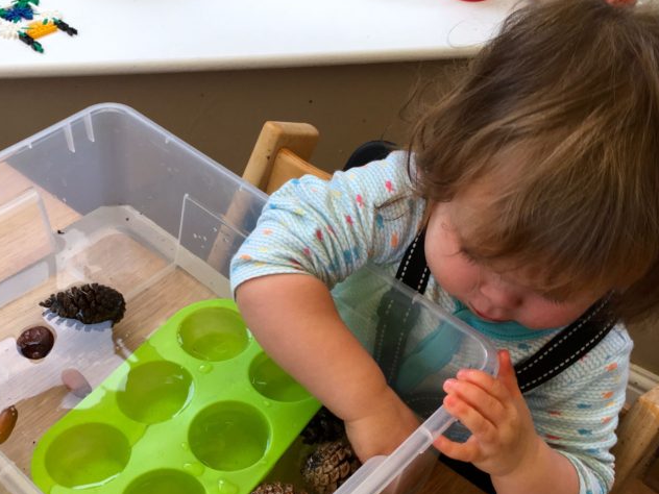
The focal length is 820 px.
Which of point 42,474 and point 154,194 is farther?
point 154,194

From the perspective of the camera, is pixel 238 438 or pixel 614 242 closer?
pixel 614 242

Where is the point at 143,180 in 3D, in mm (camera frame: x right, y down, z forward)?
(-175, -62, 765)

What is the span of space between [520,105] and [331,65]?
606 millimetres

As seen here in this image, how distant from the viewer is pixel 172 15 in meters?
1.11

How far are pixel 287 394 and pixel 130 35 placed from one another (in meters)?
0.60

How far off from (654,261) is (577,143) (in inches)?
4.1

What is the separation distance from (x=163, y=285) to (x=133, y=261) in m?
0.04

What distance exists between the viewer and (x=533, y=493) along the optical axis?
0.53 metres

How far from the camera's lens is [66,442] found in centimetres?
59

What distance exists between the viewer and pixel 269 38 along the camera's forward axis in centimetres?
109

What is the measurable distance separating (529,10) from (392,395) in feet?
0.93

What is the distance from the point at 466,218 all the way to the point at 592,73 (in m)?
0.11

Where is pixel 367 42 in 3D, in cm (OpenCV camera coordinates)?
(5, -27, 110)

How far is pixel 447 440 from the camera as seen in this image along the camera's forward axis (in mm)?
503

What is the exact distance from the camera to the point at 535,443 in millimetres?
540

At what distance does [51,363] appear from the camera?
67 cm

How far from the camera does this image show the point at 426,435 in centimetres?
49

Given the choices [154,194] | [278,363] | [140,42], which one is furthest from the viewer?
[140,42]

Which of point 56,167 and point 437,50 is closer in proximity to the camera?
point 56,167

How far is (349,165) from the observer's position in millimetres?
846

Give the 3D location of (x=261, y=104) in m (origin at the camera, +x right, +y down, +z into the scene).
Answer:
(-0.10, -0.20, 1.17)

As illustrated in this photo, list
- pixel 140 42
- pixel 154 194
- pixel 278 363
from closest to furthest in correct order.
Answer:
1. pixel 278 363
2. pixel 154 194
3. pixel 140 42
